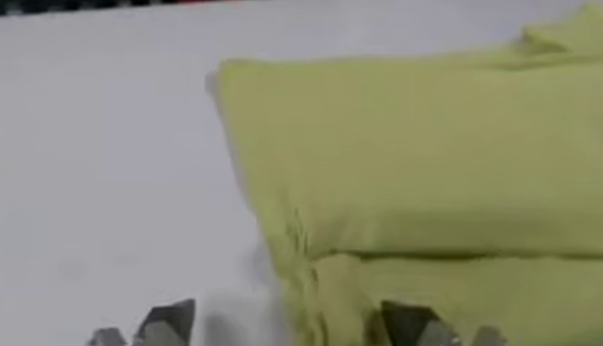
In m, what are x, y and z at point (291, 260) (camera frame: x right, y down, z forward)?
(-0.005, 0.042, 0.261)

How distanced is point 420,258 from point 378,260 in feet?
0.071

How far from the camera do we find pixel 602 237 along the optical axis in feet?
0.935

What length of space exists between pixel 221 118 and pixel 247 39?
0.134 m

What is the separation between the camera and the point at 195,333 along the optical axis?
228 millimetres

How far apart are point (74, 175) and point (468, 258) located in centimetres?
22.4

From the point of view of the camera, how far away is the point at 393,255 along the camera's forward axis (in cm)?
27.1

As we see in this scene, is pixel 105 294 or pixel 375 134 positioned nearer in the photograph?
pixel 105 294

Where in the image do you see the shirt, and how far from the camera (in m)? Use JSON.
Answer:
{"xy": [502, 159], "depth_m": 0.343}

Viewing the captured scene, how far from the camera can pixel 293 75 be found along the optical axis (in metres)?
0.422

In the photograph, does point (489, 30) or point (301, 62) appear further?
point (489, 30)

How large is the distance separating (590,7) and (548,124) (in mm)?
257

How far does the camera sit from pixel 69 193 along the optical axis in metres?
0.298

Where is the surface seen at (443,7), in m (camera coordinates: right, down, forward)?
(0.143, -0.168, 0.562)

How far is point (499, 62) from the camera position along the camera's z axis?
0.453 metres

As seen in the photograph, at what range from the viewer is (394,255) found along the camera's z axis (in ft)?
0.889

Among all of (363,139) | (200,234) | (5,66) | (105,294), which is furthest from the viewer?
(5,66)

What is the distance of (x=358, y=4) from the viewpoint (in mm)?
562
